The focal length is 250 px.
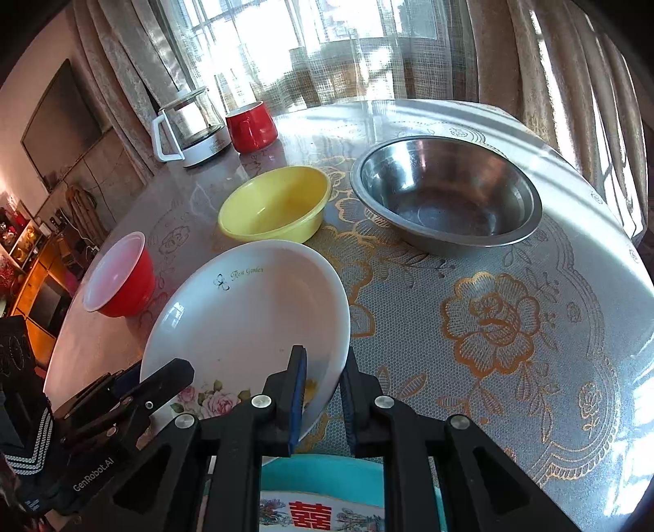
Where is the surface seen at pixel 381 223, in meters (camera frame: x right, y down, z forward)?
(0.058, -0.060, 0.235)

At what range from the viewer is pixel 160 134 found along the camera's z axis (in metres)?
0.365

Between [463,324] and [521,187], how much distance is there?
0.465 feet

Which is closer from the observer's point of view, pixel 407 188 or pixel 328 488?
pixel 328 488

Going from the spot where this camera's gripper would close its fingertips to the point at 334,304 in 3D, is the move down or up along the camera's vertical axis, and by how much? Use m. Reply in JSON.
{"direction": "up", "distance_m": 0.027}

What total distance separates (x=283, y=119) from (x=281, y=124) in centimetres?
4.2

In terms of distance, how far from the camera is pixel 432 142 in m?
0.215

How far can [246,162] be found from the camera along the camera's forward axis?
0.398 metres

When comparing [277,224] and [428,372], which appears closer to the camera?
[428,372]

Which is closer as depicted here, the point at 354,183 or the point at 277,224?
the point at 354,183

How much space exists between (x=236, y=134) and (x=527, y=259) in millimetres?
480

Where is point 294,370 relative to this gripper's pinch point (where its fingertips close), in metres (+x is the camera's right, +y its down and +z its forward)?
(-0.012, -0.001, -0.030)

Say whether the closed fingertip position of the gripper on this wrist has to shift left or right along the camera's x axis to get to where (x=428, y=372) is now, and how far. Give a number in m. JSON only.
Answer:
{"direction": "right", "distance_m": 0.069}

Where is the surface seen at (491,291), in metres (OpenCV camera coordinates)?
(0.137, 0.005, 0.168)

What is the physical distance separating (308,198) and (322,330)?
0.550ft

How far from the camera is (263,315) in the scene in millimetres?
164

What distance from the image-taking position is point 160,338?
159mm

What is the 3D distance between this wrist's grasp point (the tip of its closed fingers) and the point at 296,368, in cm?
3.0

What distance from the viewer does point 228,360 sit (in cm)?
15.8

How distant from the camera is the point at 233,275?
0.589 ft

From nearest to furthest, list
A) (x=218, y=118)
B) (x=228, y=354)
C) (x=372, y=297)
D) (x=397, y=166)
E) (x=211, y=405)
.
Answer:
1. (x=211, y=405)
2. (x=228, y=354)
3. (x=372, y=297)
4. (x=397, y=166)
5. (x=218, y=118)

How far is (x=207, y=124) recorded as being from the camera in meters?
0.443

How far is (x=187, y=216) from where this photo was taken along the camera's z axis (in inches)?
13.17

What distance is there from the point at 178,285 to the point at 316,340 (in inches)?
7.70

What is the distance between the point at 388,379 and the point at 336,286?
75mm

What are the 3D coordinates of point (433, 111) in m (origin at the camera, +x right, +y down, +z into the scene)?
(0.246, -0.384, 0.418)

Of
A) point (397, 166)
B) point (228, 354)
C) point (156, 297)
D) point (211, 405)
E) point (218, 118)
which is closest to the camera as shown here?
point (211, 405)
